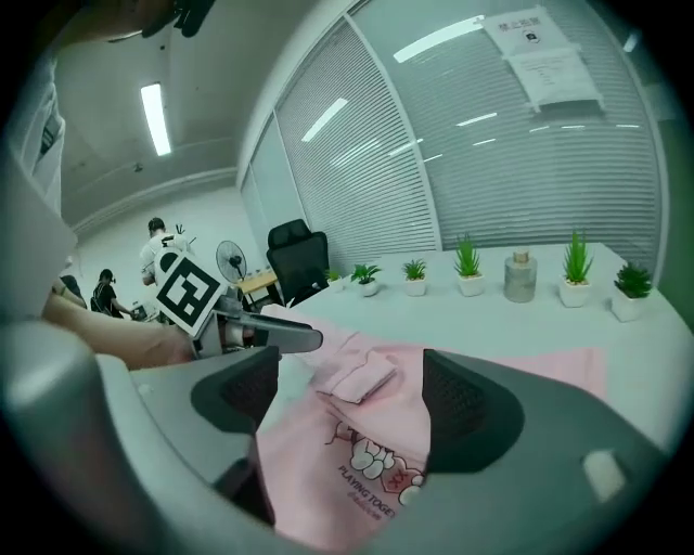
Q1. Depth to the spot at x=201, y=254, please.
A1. 97.9 inches.

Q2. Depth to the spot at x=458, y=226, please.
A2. 25.6 inches.

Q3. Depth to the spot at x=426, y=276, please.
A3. 19.5 inches.

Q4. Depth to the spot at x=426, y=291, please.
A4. 16.1 inches.

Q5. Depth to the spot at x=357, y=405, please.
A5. 6.4 inches.

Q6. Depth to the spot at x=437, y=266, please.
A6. 21.4 inches.

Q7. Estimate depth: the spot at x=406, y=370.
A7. 7.9 inches.

